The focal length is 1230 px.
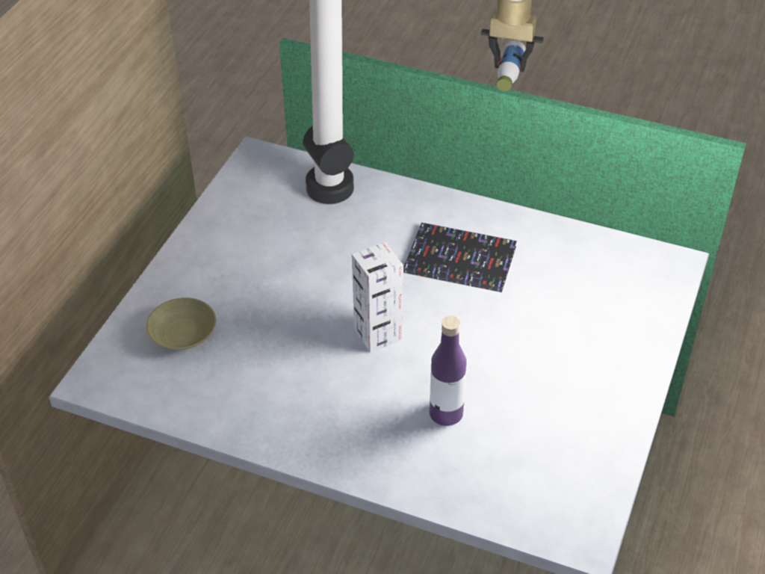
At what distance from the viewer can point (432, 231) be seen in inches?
96.43

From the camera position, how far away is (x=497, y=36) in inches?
98.65

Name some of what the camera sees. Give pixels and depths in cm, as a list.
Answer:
- bowl [181, 323]: 229.5 cm
- bottle [510, 65]: 254.4 cm

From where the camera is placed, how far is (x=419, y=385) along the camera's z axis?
2192 mm

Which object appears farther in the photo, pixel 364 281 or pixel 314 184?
pixel 314 184

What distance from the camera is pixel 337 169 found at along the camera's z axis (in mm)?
2476

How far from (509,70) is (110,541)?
140.2cm

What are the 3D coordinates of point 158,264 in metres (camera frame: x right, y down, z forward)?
(-0.439, -0.045, 2.411)

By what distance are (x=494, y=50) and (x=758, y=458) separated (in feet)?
4.041

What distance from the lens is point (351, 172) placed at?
8.370 ft

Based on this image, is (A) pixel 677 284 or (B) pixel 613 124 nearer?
(A) pixel 677 284

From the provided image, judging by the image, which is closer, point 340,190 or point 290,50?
point 340,190

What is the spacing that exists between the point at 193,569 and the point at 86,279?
739mm

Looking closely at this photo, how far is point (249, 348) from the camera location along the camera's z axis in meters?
2.255

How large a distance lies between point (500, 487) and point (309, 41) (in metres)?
2.560

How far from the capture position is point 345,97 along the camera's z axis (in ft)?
9.163

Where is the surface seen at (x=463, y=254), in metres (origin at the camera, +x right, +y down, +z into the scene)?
(0.158, -0.063, 2.403)

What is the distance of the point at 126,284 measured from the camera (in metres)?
2.686
